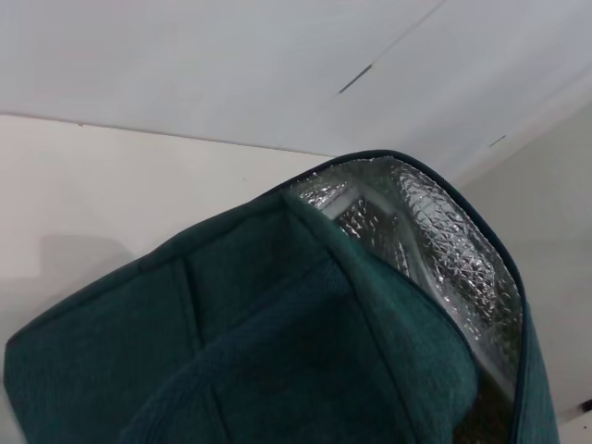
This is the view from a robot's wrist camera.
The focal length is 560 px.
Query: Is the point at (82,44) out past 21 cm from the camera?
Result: Yes.
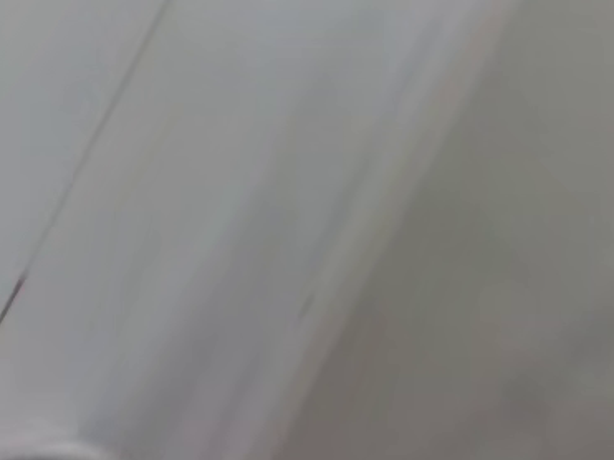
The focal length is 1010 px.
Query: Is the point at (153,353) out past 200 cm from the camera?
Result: No.
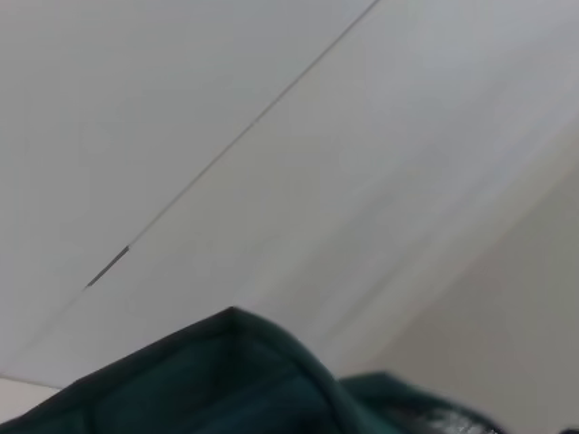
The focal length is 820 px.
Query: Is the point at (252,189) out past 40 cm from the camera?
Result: Yes.
